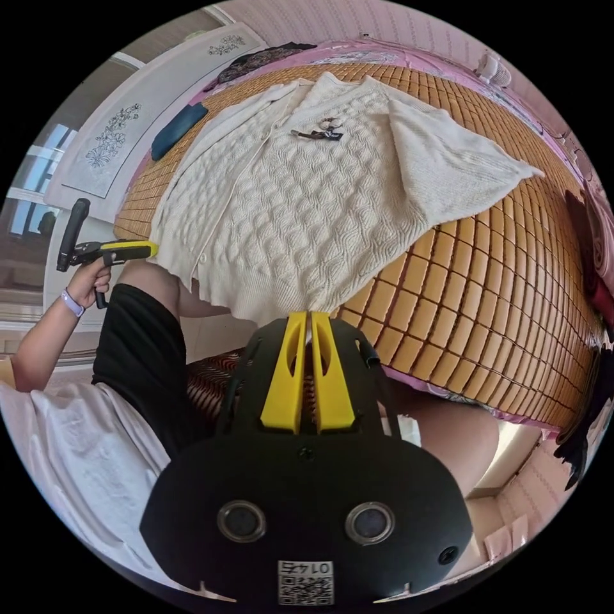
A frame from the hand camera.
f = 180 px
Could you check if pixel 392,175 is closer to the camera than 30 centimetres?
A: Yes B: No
A
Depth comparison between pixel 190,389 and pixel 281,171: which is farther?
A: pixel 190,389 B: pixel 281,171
A
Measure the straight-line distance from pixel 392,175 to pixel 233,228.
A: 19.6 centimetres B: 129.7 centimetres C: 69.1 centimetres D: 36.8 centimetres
A
